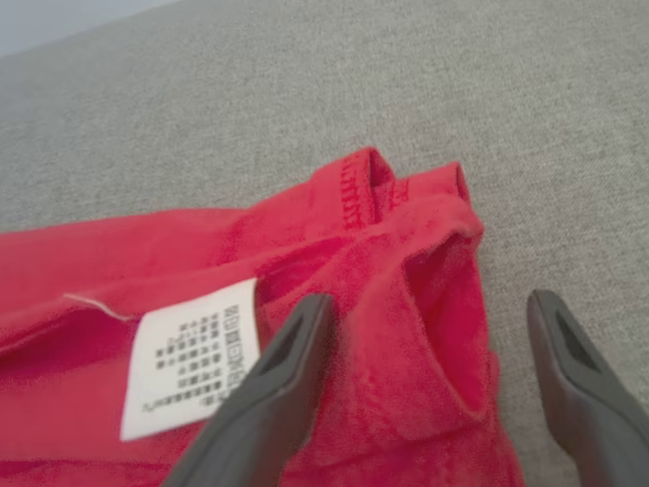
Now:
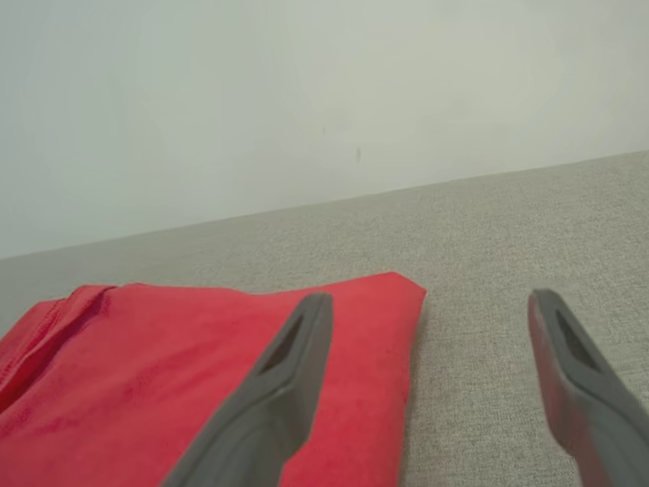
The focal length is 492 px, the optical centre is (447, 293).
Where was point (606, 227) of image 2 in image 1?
[403, 46]
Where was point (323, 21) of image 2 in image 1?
out of view
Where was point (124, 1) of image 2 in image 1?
out of view
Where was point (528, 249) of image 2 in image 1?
[272, 97]
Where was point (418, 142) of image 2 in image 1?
out of view
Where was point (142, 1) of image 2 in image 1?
out of view
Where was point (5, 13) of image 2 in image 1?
out of view
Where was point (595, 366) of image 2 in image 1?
on the gripper
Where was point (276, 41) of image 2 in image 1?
out of view
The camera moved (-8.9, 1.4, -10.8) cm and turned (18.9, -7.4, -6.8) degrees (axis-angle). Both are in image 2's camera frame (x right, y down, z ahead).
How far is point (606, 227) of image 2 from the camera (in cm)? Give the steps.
Same point in image 1: (403, 46)
Lens distortion: small
Without the rotation = (403, 46) rotated by (-18.9, 7.4, 6.8) degrees = (486, 226)
Shift in x = 486 - 606 = -120 px
Pixels from centre = 486 - 447 = 39 px
Depth = (focal length * move right - pixels from centre * move ahead) / shift = (492 * (-8.9) - 39 * (-10.8)) / (-120) = (-4378.8 - (-421.2)) / (-120) = -3957.6 / (-120) = 33.0 cm
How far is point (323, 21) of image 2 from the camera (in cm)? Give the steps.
Same point in image 1: out of view, so can't triangulate
Estimated depth: about 55.0 cm
